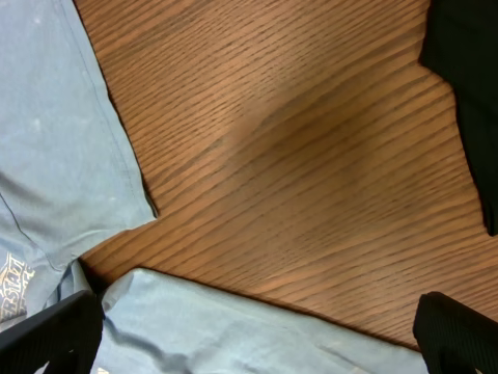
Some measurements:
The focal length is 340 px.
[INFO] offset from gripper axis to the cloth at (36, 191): 19 centimetres to the left; 5 centimetres down.
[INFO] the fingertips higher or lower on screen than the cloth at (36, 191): Lower.
